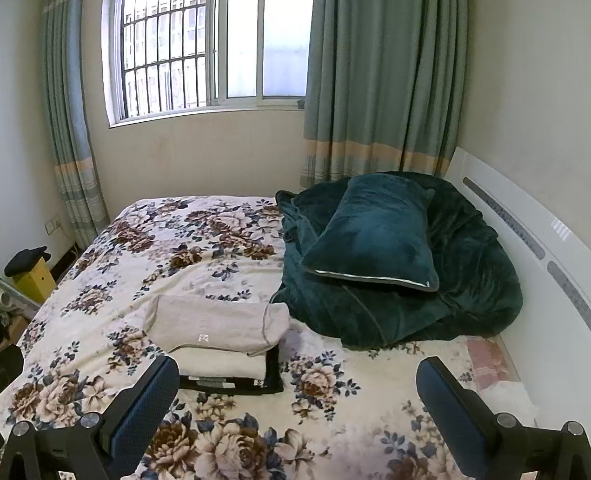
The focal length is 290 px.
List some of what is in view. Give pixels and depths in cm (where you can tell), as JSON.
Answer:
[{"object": "barred window", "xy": [211, 40]}, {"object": "quilt", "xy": [401, 305], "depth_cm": 73.9}, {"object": "yellow box", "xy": [36, 279]}]

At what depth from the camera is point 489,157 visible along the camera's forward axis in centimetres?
112.7

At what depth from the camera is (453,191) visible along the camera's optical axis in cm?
116.4

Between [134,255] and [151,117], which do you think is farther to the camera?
[151,117]

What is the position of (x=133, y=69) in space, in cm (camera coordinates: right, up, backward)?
(-117.0, 129.0, -156.4)

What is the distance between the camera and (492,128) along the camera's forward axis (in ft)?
3.588

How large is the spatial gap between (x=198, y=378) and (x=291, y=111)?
1.441 metres

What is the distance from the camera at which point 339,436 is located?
1.825 feet

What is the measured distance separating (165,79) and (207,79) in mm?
361

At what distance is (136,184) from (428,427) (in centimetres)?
214.2

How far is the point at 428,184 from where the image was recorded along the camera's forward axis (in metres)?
1.212

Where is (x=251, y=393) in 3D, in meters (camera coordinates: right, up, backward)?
(-0.114, -0.389, -0.646)

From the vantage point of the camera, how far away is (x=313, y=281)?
0.898 metres

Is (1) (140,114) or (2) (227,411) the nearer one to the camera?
(2) (227,411)

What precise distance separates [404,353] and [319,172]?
1.137 m

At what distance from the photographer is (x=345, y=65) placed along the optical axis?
51.07 inches

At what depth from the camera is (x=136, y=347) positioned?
0.728 metres
